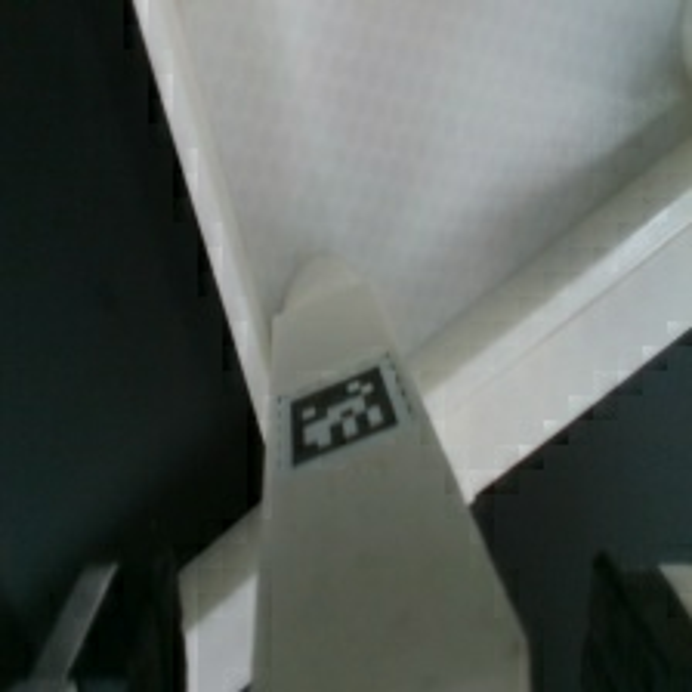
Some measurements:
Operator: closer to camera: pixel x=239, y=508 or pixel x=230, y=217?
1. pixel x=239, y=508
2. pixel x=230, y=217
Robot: 2.
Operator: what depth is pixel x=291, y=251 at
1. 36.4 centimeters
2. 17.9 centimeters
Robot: 2.
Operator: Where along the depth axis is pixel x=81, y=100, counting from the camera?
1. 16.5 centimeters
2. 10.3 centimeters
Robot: 1.
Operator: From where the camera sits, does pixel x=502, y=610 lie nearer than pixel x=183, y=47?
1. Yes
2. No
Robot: 1.
